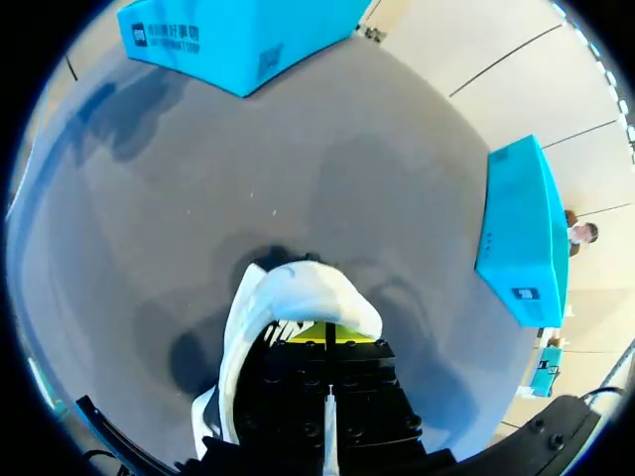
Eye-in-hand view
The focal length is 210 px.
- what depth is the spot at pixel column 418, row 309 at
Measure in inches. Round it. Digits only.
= 9
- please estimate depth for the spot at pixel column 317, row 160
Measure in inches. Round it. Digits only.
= 8
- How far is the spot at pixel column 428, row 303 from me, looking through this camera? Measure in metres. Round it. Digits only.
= 0.24
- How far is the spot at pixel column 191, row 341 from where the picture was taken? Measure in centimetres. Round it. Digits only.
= 15
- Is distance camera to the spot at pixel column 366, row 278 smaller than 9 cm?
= no
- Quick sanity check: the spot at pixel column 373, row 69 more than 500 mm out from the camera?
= no
